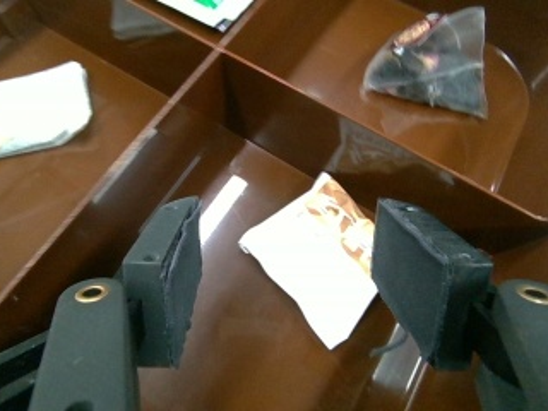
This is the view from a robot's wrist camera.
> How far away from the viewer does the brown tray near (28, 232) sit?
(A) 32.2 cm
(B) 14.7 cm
B
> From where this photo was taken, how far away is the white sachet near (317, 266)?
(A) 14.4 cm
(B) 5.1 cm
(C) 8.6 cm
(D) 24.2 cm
A
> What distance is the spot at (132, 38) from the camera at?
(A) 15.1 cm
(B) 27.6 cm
A
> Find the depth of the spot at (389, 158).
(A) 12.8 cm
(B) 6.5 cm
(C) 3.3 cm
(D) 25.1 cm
A
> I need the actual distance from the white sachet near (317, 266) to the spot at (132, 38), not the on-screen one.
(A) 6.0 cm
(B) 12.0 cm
B
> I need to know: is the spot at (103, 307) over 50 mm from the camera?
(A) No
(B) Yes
B
